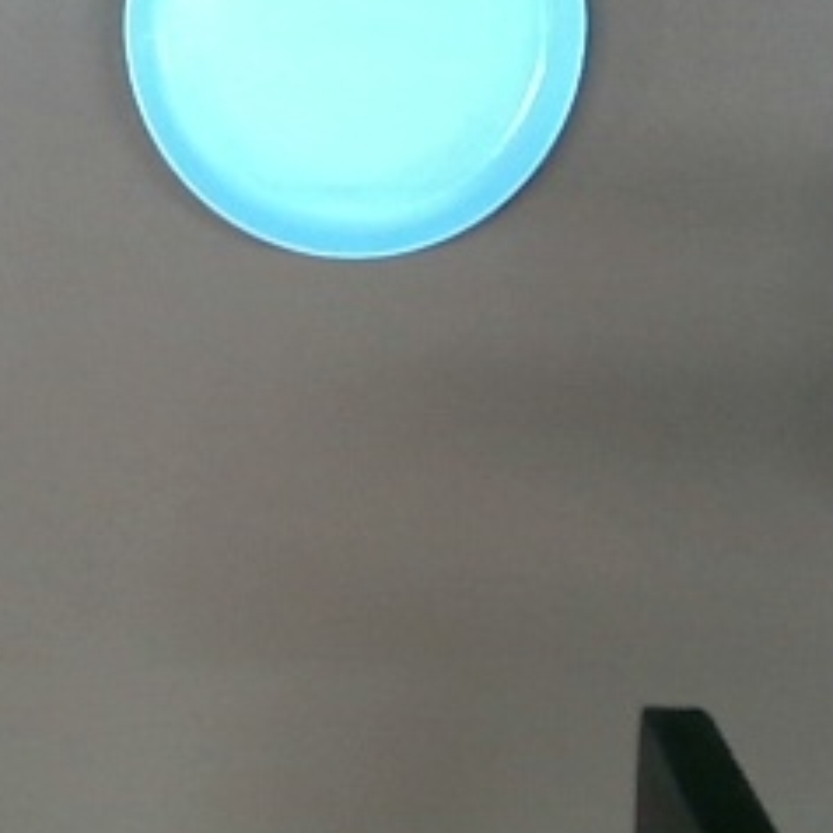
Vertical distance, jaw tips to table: 42.4 cm
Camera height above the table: 57.3 cm
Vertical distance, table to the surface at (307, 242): 1.6 cm
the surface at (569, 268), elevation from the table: 0.0 cm
